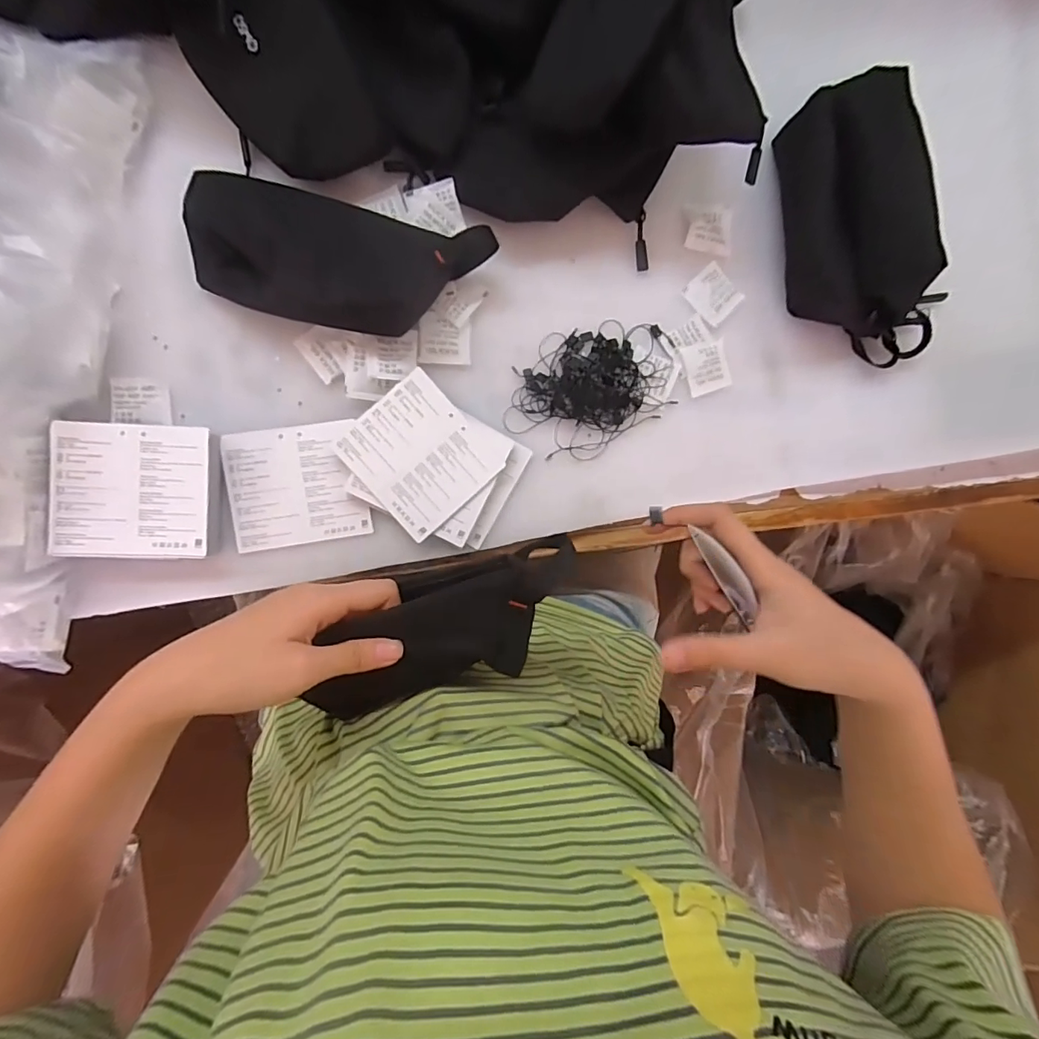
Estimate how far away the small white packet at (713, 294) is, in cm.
42.2
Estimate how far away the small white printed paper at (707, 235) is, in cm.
42.0
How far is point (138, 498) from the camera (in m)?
0.346
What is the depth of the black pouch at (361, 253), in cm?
35.5
